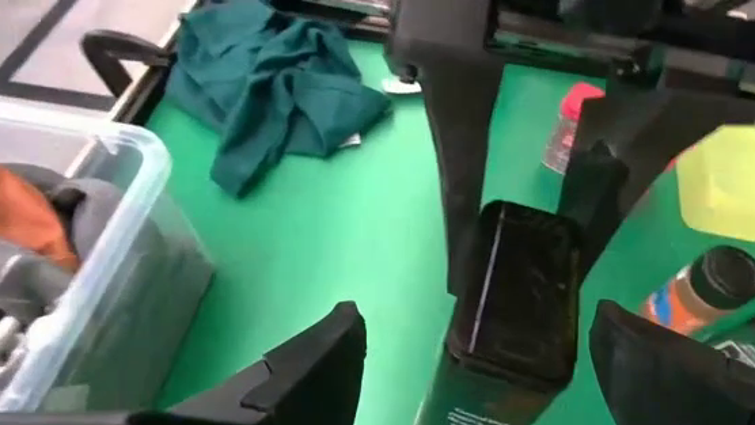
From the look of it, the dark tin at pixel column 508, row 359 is 10 centimeters from the camera.
